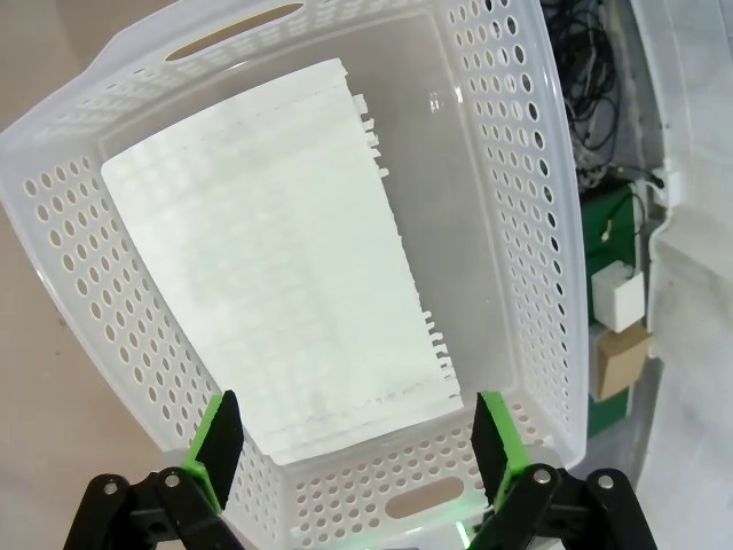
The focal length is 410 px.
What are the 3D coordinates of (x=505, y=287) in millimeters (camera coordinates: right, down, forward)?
(86, 1, 247)

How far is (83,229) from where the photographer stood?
15.5 centimetres

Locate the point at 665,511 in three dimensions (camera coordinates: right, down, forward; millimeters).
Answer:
(1677, 1270, 1638)

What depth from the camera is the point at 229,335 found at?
0.231 metres

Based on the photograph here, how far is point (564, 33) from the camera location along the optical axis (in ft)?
3.141

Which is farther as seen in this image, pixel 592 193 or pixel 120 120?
pixel 592 193

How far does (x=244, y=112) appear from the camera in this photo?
184 millimetres

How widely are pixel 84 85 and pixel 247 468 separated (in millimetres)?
230

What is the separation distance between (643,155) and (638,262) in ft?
1.199

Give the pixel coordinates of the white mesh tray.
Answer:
(510, 172)

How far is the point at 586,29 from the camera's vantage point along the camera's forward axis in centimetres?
95.0

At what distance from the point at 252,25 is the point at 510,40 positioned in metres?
0.098

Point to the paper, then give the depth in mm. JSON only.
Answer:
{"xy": [276, 288], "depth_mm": 224}

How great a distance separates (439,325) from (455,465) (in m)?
0.097

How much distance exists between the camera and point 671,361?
1.374 m

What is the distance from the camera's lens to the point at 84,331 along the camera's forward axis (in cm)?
14.0

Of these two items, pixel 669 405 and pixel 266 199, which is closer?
pixel 266 199

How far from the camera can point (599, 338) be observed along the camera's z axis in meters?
1.136

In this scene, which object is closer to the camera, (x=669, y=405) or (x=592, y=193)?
(x=592, y=193)
